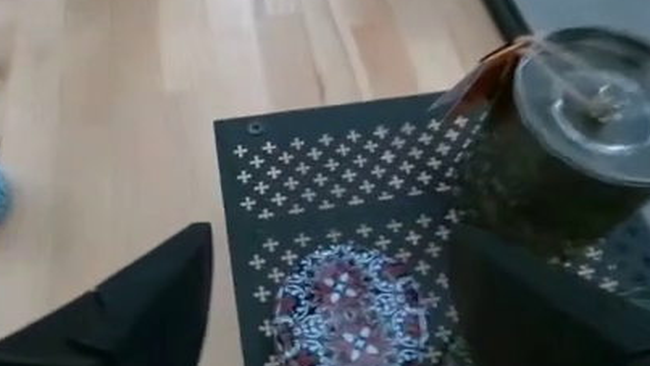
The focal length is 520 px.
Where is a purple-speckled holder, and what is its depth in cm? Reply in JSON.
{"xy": [345, 324], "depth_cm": 20.3}
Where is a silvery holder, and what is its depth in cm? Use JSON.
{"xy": [587, 123], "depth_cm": 20.1}
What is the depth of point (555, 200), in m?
0.209
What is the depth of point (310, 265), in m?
0.217
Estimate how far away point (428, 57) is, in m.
0.505
